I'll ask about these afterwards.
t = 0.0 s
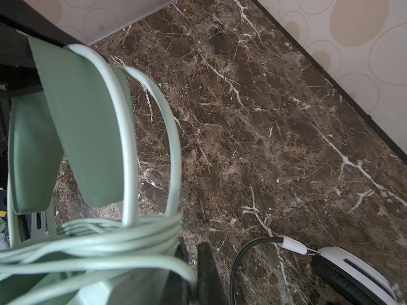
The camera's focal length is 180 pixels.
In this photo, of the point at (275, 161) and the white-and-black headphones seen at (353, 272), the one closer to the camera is the white-and-black headphones seen at (353, 272).
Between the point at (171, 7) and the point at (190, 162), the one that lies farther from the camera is the point at (171, 7).
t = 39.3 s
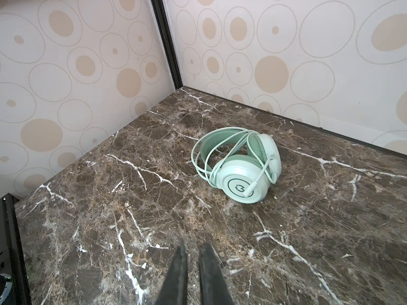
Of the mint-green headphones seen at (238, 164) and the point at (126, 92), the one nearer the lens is the mint-green headphones seen at (238, 164).
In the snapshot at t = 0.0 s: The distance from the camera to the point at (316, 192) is 375mm.
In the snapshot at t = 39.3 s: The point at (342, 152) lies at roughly 444mm from the camera.
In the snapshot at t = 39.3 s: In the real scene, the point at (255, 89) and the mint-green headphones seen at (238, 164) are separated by 363mm, point to point.
